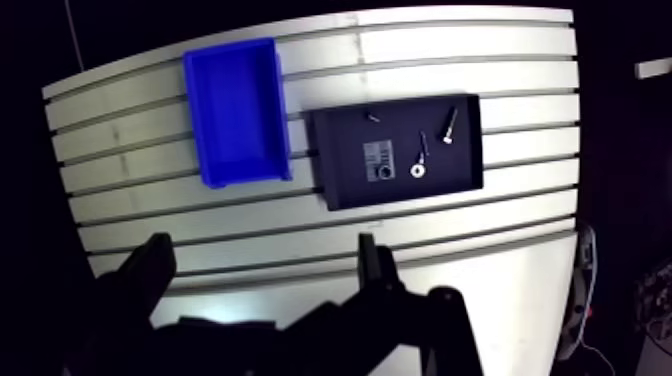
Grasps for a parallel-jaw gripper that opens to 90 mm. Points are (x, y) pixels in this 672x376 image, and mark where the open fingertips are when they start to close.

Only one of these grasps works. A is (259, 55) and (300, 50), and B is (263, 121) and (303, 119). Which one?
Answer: B

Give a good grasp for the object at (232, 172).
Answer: [[189, 133], [221, 122]]

